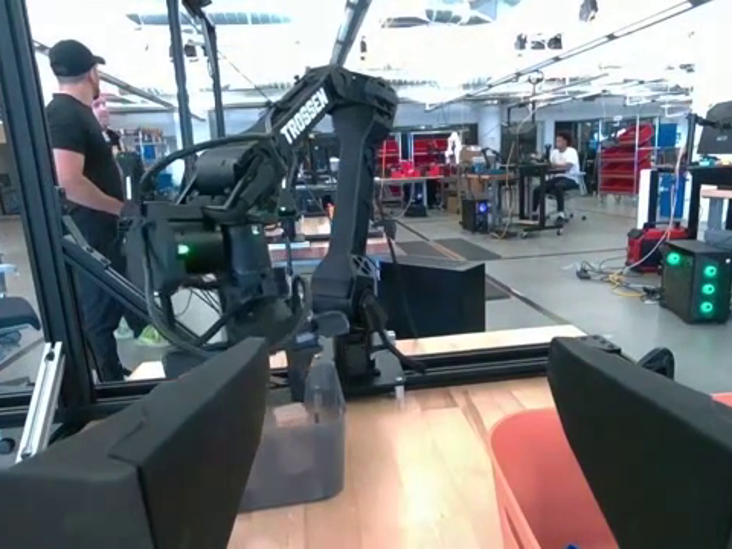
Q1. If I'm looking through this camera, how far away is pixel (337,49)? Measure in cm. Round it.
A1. Pixel (337,49) sits about 458 cm away.

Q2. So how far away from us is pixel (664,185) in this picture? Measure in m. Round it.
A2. Roughly 4.50 m.

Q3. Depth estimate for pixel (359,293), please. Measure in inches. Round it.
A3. Depth: 25 in.

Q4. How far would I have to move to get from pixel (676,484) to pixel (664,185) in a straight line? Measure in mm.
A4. Best guess: 5274 mm.

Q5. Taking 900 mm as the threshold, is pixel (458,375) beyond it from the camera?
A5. nope

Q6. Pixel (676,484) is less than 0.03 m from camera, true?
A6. nope

